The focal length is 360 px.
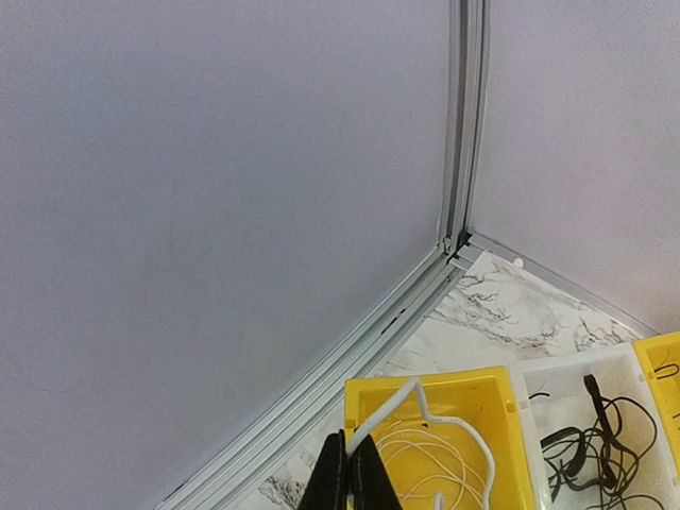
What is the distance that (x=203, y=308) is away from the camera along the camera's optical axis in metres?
0.23

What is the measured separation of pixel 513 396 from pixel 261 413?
240 mm

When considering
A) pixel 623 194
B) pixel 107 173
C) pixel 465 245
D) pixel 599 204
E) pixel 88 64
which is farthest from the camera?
pixel 465 245

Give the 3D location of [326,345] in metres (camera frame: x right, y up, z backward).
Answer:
(-0.021, -0.090, -0.380)

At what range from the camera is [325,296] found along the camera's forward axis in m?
0.34

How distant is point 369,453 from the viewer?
7.8 centimetres

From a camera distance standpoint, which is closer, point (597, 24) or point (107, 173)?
point (107, 173)

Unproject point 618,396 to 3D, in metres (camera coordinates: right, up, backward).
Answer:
(0.225, -0.111, -0.223)

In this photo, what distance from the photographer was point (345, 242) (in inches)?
12.96

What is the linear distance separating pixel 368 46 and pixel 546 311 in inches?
12.67

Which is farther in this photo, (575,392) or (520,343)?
(520,343)

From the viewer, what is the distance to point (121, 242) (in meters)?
0.17

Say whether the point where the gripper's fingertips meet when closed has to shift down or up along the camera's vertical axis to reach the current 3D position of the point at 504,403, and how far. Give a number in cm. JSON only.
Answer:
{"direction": "down", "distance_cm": 4.6}

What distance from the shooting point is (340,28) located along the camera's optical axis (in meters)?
0.21

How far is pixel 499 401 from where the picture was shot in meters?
0.23

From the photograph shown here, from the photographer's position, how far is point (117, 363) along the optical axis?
0.19 meters

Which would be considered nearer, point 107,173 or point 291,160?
point 107,173

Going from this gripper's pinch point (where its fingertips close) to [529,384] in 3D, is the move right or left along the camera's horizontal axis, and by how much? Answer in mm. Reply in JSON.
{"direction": "right", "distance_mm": 137}

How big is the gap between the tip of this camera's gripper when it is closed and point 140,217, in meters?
0.16

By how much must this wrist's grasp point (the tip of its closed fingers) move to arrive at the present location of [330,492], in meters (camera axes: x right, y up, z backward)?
(-0.004, 0.006, 0.030)

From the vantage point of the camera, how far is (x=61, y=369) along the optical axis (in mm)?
162

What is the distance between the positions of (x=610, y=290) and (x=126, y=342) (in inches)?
19.11

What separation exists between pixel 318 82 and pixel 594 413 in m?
0.37

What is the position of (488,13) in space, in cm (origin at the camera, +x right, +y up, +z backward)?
(14.1, 24.7, -27.8)

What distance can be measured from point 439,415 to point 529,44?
1.140 ft

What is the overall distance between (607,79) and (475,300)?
0.880 feet

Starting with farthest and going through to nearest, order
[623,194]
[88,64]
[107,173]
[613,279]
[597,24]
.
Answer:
[613,279], [623,194], [597,24], [107,173], [88,64]
